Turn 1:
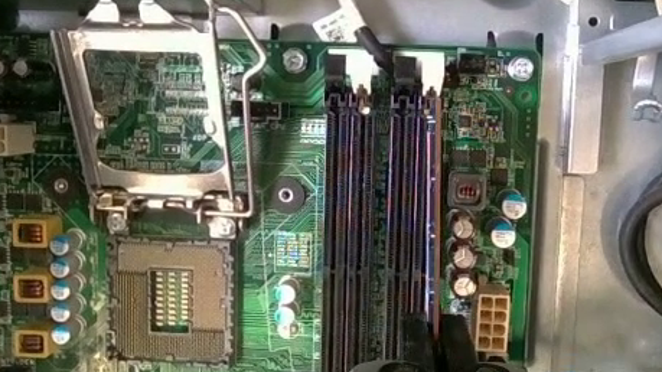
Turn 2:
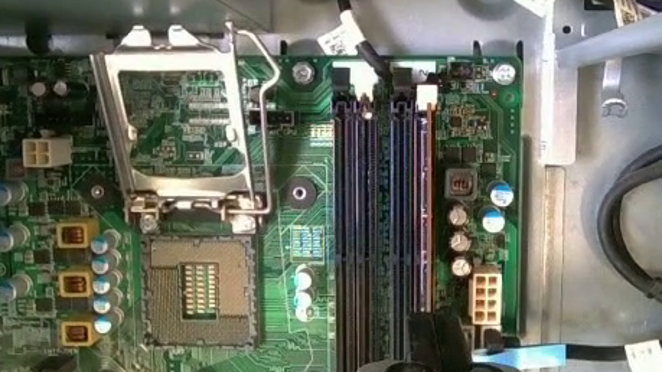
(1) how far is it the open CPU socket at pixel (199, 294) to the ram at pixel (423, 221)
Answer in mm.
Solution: 89 millimeters
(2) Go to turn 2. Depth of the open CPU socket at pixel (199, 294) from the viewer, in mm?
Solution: 212 millimeters
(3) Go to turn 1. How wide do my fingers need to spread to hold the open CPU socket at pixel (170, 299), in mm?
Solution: 40 millimeters
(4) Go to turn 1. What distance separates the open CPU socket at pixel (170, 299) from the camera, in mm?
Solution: 189 millimeters
